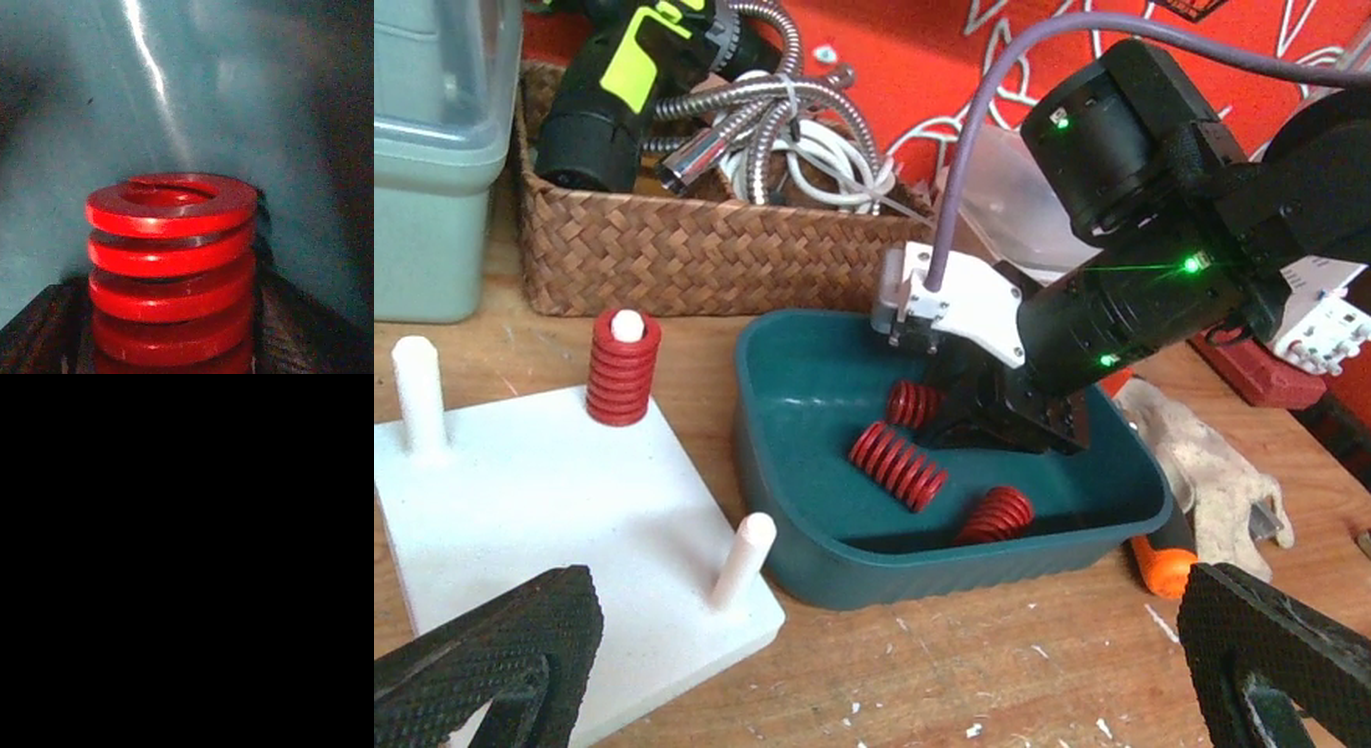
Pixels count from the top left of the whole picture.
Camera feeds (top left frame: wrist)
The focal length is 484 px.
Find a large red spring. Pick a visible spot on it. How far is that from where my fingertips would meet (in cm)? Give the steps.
Where the fingertips would meet: at (168, 305), depth: about 9.6 cm
Large red spring: at (170, 302), depth: about 7.2 cm
Forward = object depth - fingertip depth = 7.2 - 9.6 = -2.4 cm
Right of the fingertips: about 0.0 cm
Down from the fingertips: about -0.8 cm
Total distance = sqrt(forward^2 + right^2 + down^2) = sqrt((-2.4)^2 + 0.0^2 + (-0.8)^2) = 2.5 cm
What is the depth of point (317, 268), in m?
0.077
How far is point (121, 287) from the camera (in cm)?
7.6
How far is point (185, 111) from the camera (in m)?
0.092
